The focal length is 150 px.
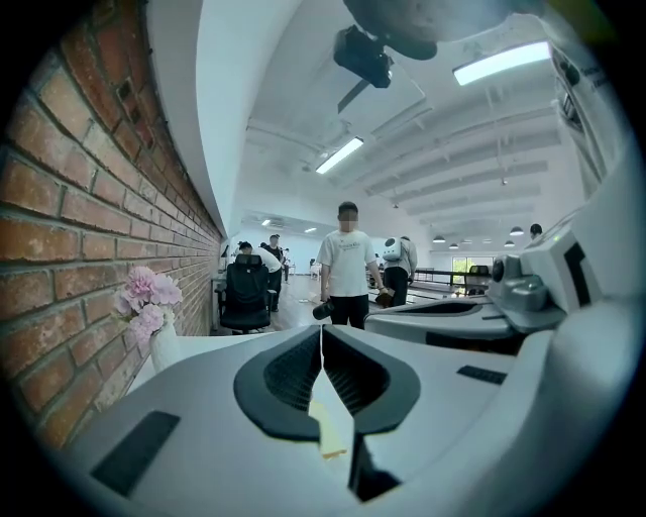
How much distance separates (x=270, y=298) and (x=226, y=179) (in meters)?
1.214

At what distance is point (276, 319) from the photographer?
2322 mm

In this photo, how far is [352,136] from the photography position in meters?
1.722

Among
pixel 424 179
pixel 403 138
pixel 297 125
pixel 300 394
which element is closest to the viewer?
pixel 300 394

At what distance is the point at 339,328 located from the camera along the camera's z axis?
9.7 cm

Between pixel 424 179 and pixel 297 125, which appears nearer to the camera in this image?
pixel 297 125

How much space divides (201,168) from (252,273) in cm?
141.3

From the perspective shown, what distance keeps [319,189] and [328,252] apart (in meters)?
2.772

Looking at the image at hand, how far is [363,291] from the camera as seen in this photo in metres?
1.307

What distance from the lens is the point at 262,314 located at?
4.885 ft

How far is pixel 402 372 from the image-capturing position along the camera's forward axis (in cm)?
5.2

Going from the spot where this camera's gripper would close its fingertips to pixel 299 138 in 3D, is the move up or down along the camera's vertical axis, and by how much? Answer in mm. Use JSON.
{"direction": "up", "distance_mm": 1710}

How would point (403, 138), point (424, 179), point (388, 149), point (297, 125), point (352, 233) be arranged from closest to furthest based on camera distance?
point (352, 233) → point (297, 125) → point (403, 138) → point (388, 149) → point (424, 179)

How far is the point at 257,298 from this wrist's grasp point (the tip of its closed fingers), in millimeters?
1734

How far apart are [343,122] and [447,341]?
2.222 meters

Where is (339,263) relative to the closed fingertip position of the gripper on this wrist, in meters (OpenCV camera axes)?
(0.141, 0.003, 1.203)

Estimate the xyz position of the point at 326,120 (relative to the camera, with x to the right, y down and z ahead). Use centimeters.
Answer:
(5.7, -193.8, 173.2)

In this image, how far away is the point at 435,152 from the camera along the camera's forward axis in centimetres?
247.8

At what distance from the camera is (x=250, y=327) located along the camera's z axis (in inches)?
48.61

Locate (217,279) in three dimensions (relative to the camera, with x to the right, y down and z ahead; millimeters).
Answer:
(-1258, 271, 1598)

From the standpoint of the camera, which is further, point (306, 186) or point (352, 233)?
point (306, 186)

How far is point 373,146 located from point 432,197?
290.0 centimetres

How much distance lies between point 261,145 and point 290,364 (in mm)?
3025

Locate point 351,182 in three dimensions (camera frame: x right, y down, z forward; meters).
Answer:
(0.757, -1.933, 3.668)

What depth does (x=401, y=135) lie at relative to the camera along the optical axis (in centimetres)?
210.5

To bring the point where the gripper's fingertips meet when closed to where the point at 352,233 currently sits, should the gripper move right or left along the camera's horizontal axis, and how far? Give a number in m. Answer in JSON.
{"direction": "right", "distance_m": 0.264}

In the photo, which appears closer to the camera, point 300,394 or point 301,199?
point 300,394
